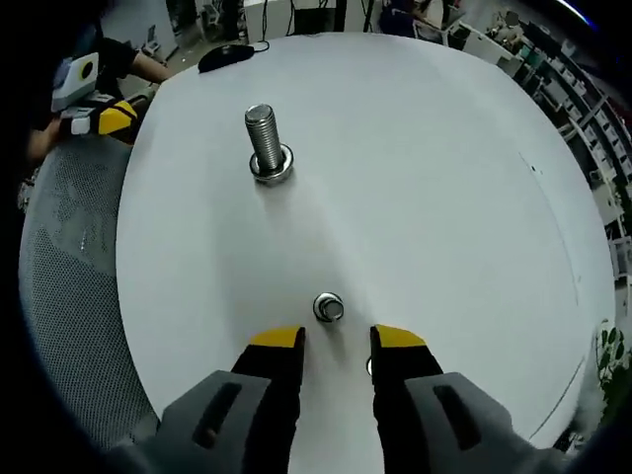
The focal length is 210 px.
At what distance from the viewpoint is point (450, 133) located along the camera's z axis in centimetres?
19.9

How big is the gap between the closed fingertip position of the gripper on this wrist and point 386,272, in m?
0.047

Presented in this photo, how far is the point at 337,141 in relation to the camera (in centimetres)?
18.2

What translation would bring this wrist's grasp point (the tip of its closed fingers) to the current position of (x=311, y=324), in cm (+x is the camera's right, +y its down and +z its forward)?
(-2.2, 0.4, 0.5)

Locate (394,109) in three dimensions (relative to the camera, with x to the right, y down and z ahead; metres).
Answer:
(0.079, -0.151, 0.205)

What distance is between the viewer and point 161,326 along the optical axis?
12.1 centimetres

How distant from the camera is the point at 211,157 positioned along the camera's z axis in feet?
0.570

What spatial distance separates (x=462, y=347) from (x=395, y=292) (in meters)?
0.082

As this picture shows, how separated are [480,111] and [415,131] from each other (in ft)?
0.631

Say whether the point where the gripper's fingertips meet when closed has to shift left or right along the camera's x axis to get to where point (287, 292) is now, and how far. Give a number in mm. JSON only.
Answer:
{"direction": "left", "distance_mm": 39}

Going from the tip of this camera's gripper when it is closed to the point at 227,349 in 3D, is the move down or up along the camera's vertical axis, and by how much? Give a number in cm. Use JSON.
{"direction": "down", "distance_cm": 2.7}

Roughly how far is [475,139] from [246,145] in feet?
0.912

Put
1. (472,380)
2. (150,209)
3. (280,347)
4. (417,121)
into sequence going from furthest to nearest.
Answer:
1. (417,121)
2. (150,209)
3. (472,380)
4. (280,347)

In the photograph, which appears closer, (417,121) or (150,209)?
(150,209)

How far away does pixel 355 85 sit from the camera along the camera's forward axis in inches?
8.61

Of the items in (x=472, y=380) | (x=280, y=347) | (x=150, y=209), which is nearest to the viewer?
(x=280, y=347)

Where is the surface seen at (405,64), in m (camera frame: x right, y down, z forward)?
(0.140, -0.308, 0.259)

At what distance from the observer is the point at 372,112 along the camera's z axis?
20.0 centimetres

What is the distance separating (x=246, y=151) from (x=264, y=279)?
0.121m

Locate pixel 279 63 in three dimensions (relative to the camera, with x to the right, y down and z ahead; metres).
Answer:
(-0.076, -0.274, 0.240)

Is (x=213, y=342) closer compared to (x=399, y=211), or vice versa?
(x=213, y=342)

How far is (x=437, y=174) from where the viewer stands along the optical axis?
17.6 centimetres

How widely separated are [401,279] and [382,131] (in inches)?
5.77

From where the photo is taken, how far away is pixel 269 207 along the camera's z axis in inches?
6.21

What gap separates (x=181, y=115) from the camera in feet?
0.662

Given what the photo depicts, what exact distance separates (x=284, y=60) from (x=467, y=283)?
39.0cm

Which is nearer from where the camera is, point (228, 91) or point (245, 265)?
point (245, 265)
